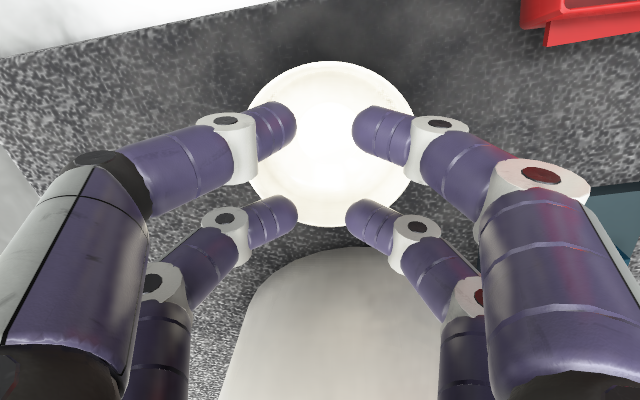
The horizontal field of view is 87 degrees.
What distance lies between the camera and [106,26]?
0.306 meters

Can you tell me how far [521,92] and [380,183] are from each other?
149 millimetres

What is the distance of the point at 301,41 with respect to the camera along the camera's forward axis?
0.286 m

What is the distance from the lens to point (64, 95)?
320 mm

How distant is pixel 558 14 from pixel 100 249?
0.278 metres

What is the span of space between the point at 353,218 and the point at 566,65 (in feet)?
0.804

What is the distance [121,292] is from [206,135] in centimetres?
7.7

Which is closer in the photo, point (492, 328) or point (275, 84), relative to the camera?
point (492, 328)

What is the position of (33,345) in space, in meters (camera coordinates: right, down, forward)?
(-0.048, 0.024, 0.056)

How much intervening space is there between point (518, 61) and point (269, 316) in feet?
1.100

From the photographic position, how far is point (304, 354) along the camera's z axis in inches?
11.21

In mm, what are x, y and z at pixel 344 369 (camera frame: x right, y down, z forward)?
(19, 133, 263)

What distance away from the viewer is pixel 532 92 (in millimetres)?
301

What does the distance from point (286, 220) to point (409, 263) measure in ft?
0.248

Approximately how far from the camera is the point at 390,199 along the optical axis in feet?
0.998

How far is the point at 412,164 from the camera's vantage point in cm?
15.8

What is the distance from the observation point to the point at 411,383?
251 mm

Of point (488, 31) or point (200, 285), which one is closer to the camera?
point (200, 285)

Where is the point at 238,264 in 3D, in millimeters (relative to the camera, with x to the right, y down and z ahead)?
(-46, 37, 191)

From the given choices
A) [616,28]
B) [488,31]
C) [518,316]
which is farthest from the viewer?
[488,31]

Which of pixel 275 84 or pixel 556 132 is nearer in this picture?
pixel 275 84

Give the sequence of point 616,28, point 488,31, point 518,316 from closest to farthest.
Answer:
point 518,316 < point 616,28 < point 488,31

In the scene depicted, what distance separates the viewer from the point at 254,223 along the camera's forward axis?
0.626ft
